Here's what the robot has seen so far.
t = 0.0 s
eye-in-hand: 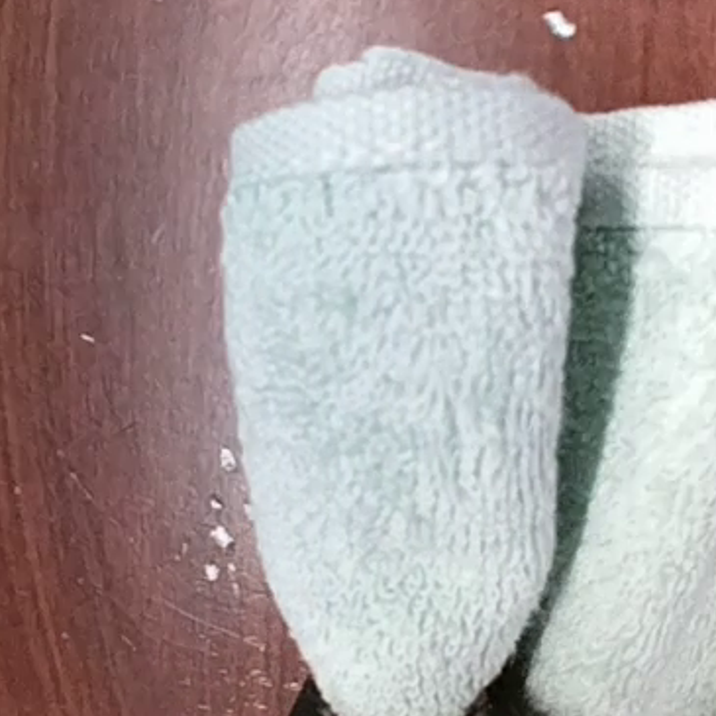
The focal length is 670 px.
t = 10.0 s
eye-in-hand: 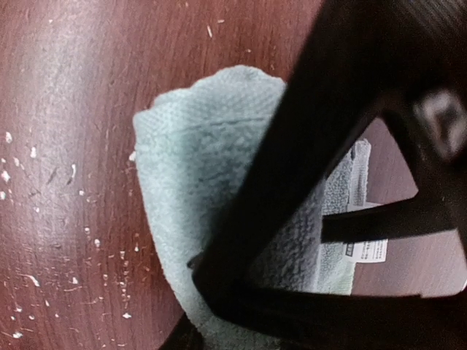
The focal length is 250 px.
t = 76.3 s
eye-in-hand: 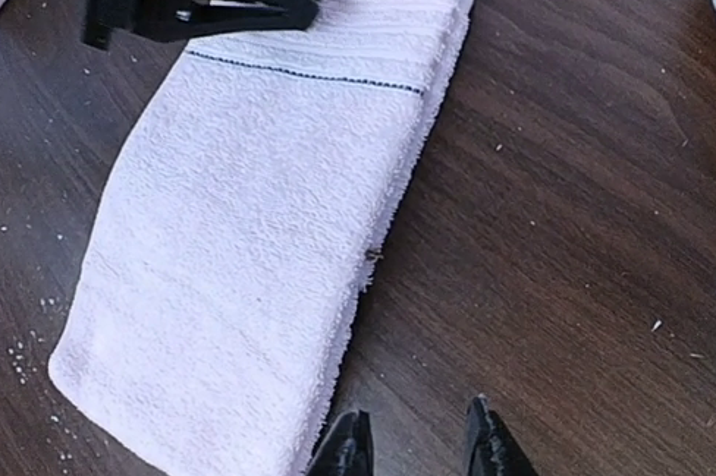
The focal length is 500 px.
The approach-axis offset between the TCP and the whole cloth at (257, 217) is 14 cm.
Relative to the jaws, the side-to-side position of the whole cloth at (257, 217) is 7 cm left.
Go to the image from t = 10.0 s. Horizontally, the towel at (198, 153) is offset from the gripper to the left.
